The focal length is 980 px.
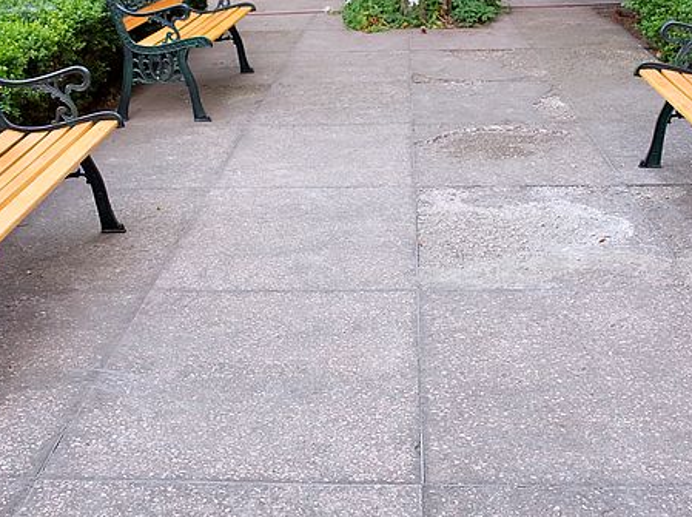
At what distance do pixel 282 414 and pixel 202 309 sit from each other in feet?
2.98

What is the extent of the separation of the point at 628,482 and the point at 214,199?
9.90 ft

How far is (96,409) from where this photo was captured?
332cm

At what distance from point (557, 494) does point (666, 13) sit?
19.1 feet

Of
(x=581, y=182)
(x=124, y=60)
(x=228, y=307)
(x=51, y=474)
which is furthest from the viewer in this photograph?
(x=124, y=60)

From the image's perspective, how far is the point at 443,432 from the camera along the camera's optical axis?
312cm

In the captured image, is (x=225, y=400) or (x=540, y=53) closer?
(x=225, y=400)

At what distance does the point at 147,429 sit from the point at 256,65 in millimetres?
5638

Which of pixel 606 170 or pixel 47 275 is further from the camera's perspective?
pixel 606 170

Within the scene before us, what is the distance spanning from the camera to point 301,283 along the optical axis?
13.8 ft

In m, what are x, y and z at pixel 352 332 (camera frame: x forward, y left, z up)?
(3.77, -0.02, -0.28)

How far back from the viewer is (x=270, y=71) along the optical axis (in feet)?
26.7

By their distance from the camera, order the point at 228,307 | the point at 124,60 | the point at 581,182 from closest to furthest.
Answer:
the point at 228,307, the point at 581,182, the point at 124,60

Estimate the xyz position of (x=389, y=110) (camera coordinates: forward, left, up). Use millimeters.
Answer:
(6883, -303, 1041)

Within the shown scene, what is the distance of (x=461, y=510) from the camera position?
2.76 meters

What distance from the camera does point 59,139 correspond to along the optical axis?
4.50m

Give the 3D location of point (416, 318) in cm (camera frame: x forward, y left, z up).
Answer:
(387, -28, -24)

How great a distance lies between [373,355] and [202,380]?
62cm

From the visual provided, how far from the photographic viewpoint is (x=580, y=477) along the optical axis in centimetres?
287

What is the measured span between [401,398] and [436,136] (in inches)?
125

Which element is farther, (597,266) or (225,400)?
(597,266)

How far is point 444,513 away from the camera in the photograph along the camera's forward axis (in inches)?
108

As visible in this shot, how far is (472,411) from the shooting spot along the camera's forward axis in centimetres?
323
